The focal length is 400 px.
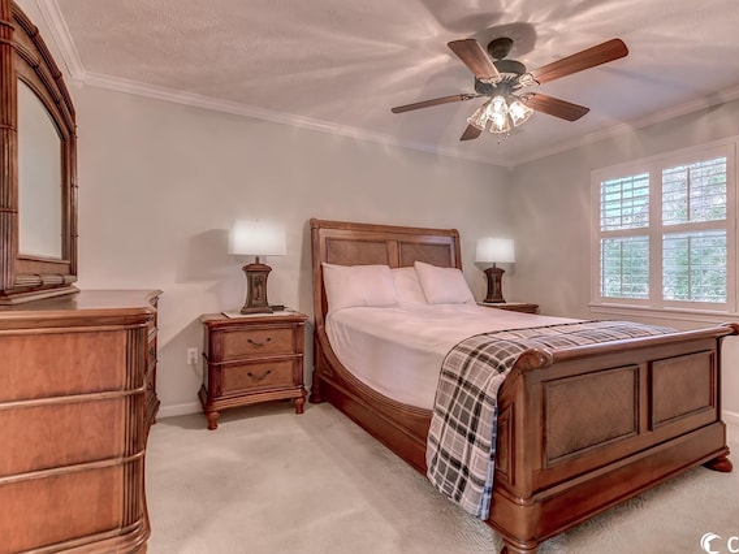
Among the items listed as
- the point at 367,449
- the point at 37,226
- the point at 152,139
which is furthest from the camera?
the point at 152,139

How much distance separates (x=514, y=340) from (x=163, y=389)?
272 centimetres

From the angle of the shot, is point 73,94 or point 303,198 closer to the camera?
point 73,94

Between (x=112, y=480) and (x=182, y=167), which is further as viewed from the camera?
(x=182, y=167)

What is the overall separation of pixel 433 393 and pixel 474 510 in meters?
0.53

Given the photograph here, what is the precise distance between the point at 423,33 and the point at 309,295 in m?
2.30

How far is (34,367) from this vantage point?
129cm

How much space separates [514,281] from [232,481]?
3.85 m

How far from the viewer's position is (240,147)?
3.45m

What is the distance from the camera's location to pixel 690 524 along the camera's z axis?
1781 millimetres

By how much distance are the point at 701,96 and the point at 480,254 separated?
7.34 ft

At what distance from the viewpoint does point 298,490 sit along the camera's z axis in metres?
2.10

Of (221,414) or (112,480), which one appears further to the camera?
(221,414)

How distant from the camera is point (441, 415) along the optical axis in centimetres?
182

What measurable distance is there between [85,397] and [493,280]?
153 inches

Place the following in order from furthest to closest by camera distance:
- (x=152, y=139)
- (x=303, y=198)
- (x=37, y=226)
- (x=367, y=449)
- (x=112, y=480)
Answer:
1. (x=303, y=198)
2. (x=152, y=139)
3. (x=367, y=449)
4. (x=37, y=226)
5. (x=112, y=480)

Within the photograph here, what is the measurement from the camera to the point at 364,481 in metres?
2.18

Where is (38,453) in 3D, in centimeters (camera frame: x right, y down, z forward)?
(-105, 56, 129)

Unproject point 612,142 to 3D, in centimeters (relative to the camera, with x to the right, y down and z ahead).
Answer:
(233, -129, 386)

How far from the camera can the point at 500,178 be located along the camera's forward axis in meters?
4.91

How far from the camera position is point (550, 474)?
1.61m

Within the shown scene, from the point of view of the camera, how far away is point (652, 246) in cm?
356

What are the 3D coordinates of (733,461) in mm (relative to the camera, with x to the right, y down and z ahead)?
(2182, 1105, 2406)
